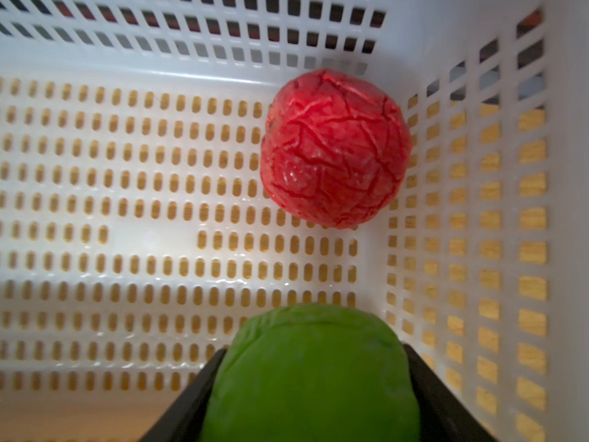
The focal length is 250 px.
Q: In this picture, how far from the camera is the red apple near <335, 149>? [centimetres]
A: The distance from the camera to the red apple near <335, 149> is 9.1 centimetres.
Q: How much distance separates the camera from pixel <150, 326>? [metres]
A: From where the picture was taken, pixel <150, 326> is about 0.152 metres away.
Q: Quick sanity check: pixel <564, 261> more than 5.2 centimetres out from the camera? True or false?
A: True.
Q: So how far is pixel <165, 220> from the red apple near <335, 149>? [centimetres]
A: The straight-line distance between pixel <165, 220> and the red apple near <335, 149> is 11.6 centimetres.
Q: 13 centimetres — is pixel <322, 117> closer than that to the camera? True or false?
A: True.
